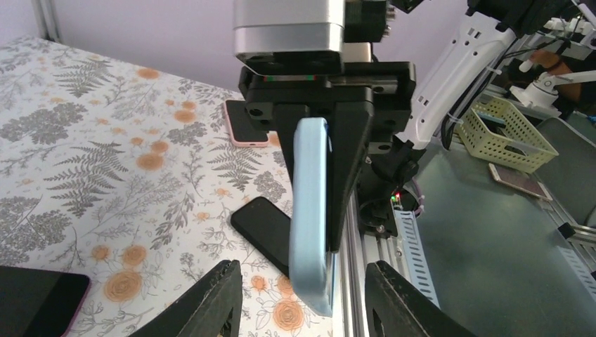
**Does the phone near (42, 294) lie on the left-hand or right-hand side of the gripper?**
left

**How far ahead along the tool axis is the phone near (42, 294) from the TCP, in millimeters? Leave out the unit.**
160

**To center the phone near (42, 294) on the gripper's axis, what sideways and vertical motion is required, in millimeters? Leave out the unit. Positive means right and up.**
(-280, -189)

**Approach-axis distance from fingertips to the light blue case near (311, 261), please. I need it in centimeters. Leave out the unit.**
0.9

